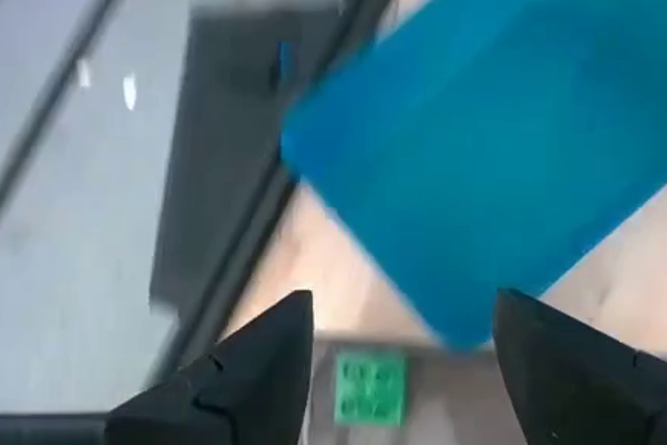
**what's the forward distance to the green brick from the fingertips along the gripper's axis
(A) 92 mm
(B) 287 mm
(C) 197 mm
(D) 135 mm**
(A) 92 mm

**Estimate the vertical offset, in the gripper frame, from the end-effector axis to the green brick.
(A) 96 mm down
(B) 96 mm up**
(A) 96 mm down

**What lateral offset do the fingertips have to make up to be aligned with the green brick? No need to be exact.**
3 mm to the left

